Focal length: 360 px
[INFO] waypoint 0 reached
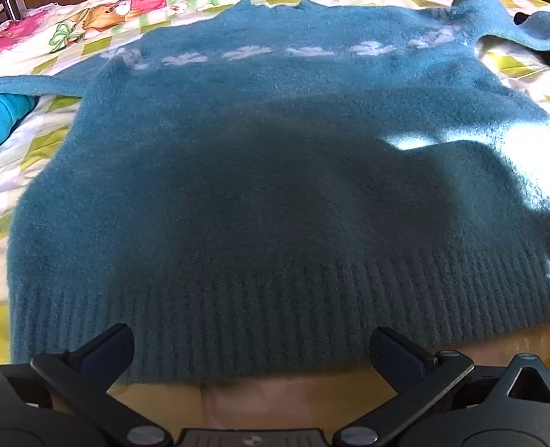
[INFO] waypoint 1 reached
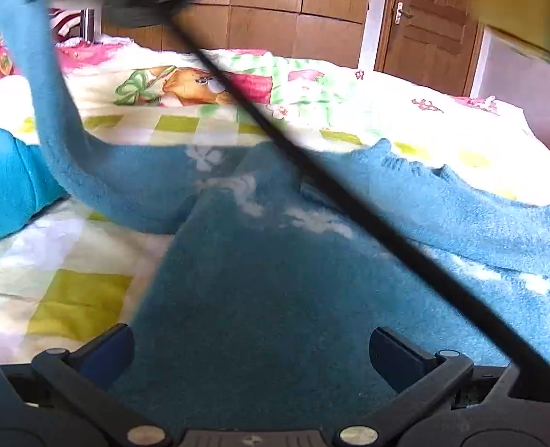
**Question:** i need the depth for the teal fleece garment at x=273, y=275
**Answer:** Roughly 21.6 centimetres.

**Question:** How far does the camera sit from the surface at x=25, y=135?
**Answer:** Roughly 39.9 centimetres.

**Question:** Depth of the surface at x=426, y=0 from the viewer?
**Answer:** Roughly 224.9 centimetres.

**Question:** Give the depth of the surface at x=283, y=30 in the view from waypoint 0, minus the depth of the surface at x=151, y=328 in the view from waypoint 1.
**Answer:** 26.7 centimetres.

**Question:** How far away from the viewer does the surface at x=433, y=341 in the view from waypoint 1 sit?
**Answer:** Roughly 19.3 centimetres.

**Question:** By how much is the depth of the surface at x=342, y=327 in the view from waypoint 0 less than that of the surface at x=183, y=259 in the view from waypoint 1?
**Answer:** 3.4 centimetres.

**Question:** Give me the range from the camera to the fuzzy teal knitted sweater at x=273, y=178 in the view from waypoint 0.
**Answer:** Roughly 21.2 centimetres.

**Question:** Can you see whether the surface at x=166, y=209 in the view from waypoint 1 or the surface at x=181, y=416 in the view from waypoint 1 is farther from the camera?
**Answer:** The surface at x=166, y=209 in the view from waypoint 1.

